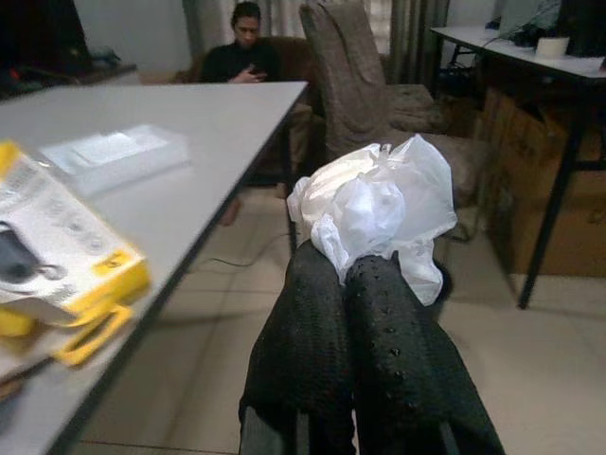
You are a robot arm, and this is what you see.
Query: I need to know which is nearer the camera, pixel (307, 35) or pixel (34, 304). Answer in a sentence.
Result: Between pixel (307, 35) and pixel (34, 304), the one that comes first in depth is pixel (34, 304).
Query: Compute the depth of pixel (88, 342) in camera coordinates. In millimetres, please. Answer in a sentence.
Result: The photo places pixel (88, 342) at a depth of 256 millimetres.
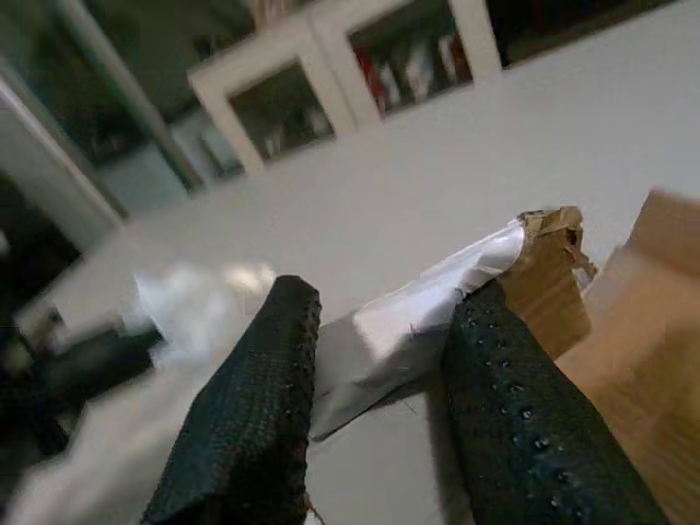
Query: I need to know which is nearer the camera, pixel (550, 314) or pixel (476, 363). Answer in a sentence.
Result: Between pixel (550, 314) and pixel (476, 363), the one that comes first in depth is pixel (476, 363).
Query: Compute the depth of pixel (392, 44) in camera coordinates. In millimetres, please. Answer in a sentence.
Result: The photo places pixel (392, 44) at a depth of 988 millimetres.
